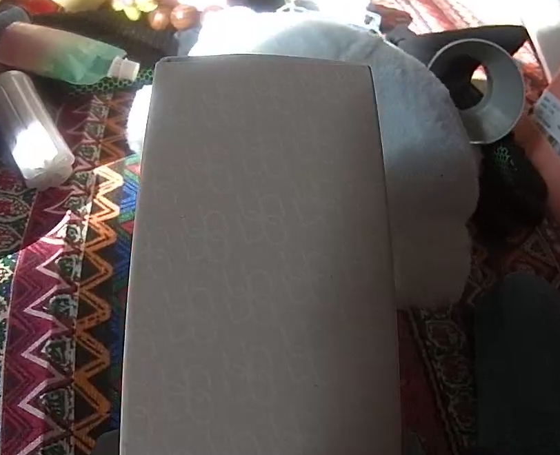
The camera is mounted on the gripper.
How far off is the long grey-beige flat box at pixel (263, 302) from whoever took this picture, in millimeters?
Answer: Close to 73 mm.
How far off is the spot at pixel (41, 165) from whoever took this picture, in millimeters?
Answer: Close to 179 mm.
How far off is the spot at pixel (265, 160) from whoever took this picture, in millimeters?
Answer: Close to 83 mm.
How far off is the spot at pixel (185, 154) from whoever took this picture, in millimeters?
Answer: Close to 83 mm.
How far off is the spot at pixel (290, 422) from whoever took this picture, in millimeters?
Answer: Close to 65 mm.
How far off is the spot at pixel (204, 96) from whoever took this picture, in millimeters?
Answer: Close to 88 mm.
